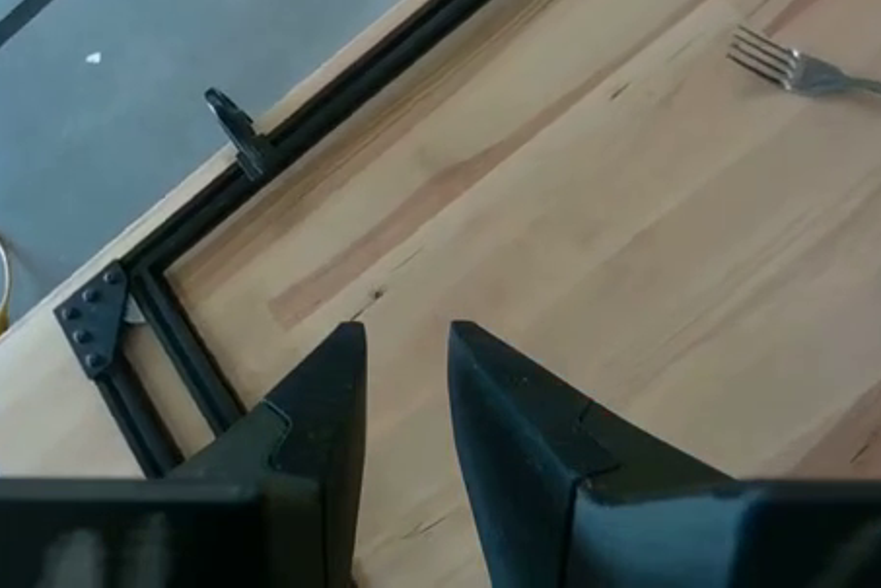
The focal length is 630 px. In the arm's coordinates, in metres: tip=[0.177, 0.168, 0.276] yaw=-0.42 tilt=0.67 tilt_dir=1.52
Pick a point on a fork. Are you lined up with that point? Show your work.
Fork: pixel (819, 74)
Spot straight below the gripper: (507, 398)
Error right in the picture ≈ 0.192 m
Error up in the picture ≈ 0.183 m
Picture right, in the arm's axes = (cos(yaw), sin(yaw)) = (cos(-0.42), sin(-0.42)) = (0.913, -0.408)
Picture up, in the arm's axes = (-sin(yaw), cos(yaw)) = (0.408, 0.913)
Move = error right · picture right + error up · picture up = 0.192 · (0.913, -0.408) + 0.183 · (0.408, 0.913) = (0.250, 0.089) m
Target = tip + move = (0.177, 0.168) + (0.250, 0.089) = (0.427, 0.257) m
Length of the move = √(0.250² + 0.089²) = 0.265 m
Lined up (within 0.02 m)? 0.265 ≥ 0.02, so no
